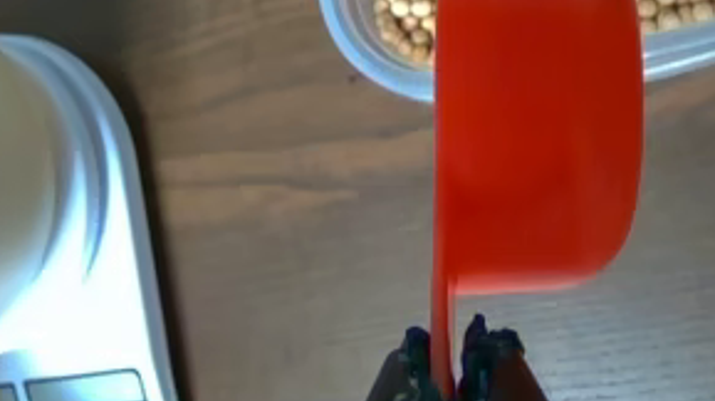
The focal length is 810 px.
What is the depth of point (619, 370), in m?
0.29
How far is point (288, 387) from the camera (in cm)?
34.0
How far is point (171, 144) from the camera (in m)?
0.36
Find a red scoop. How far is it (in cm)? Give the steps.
Pixel: (540, 33)
Edges: (437, 151), (639, 155)
Size in pixels = sqrt((639 - 437)^2 + (155 - 151)^2) = 202 px
Actual size: about 2.6 cm
Depth = focal length * actual size / size in pixels = 810 * 2.6 / 202 = 10.4 cm
